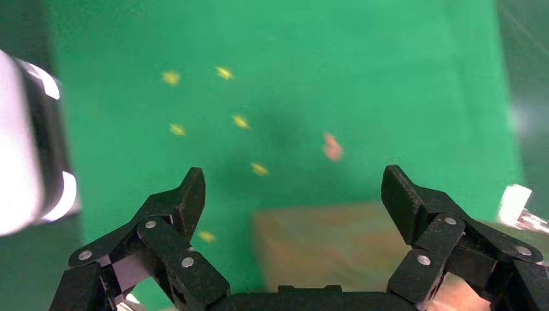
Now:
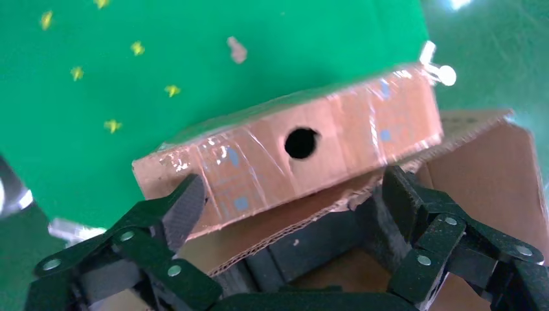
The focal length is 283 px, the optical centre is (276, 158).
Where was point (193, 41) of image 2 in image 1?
[293, 129]
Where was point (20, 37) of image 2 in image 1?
[145, 87]
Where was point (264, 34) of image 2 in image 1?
[361, 139]
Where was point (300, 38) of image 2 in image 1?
[394, 152]
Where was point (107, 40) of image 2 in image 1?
[217, 107]
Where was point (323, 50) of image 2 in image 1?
[414, 169]
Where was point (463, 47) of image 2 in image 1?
out of view
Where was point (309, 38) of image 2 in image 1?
[403, 154]
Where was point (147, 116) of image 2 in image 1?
[226, 186]
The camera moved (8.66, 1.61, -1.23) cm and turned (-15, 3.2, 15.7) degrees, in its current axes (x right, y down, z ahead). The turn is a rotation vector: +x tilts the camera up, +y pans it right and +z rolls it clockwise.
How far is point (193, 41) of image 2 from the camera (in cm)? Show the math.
Same point in image 1: (293, 129)
Lens distortion: small
With the camera's turn undone = (293, 129) rotated by (15, -3.2, -15.7) degrees = (258, 50)
Disparity in x = 258 - 193 = 65 px
Pixels from centre = 258 - 276 = -18 px
Depth = (focal length × move right - pixels from centre × move ahead) / disparity = (283 × 8.66 - (-18) × (-1.23)) / 65 = (2450.78 - 22.14) / 65 = 2428.64 / 65 = 37.4 cm
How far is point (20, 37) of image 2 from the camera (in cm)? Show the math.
Same point in image 1: (145, 87)
Lens distortion: small
With the camera's turn undone = (145, 87) rotated by (15, -3.2, -15.7) degrees = (85, 45)
Disparity in x = 85 - 20 = 65 px
Pixels from centre = 85 - 276 = -191 px
Depth = (focal length × move right - pixels from centre × move ahead) / disparity = (283 × 8.66 - (-191) × (-1.23)) / 65 = (2450.78 - 234.93) / 65 = 2215.85 / 65 = 34.1 cm
